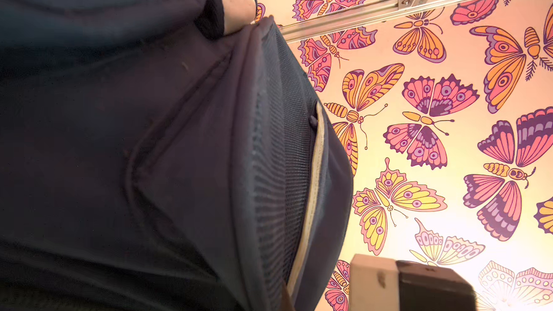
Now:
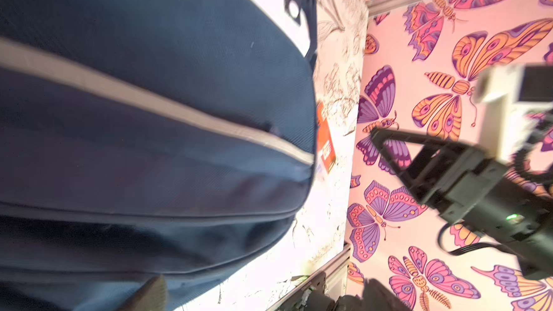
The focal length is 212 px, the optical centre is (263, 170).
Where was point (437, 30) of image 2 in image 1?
[327, 65]
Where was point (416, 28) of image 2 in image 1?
[311, 62]
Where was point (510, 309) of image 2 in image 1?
hidden
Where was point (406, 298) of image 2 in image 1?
[341, 307]
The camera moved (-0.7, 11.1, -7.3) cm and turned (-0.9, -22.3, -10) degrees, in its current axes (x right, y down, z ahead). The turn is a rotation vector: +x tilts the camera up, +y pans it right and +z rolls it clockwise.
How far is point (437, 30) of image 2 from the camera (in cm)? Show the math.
In image 1: (327, 65)
Lens distortion: small, but non-square pixels can throw off triangulation
Depth ≈ 58.4 cm
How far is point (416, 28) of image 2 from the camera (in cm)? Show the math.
In image 1: (311, 62)
Lens distortion: small, but non-square pixels can throw off triangulation
Depth ≈ 61.4 cm
